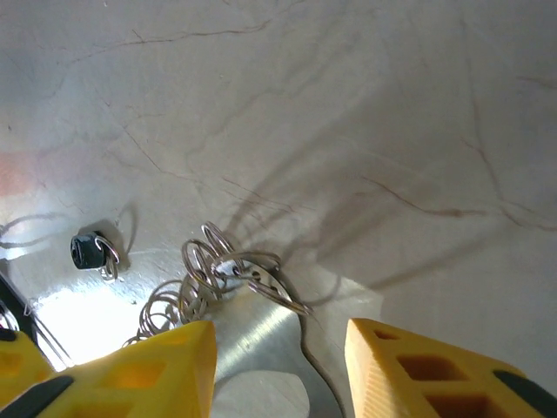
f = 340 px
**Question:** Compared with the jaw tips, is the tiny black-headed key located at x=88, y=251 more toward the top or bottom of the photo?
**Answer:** top

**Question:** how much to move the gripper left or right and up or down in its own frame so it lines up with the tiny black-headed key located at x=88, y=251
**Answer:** left by 4.4 inches and down by 1.5 inches

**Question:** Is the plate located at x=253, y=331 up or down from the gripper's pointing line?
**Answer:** down

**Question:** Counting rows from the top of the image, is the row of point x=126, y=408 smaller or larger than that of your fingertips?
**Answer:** larger

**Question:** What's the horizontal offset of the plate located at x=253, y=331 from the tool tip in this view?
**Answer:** left by 0.4 inches

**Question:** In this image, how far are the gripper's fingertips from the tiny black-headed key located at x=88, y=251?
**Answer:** 6.2 inches

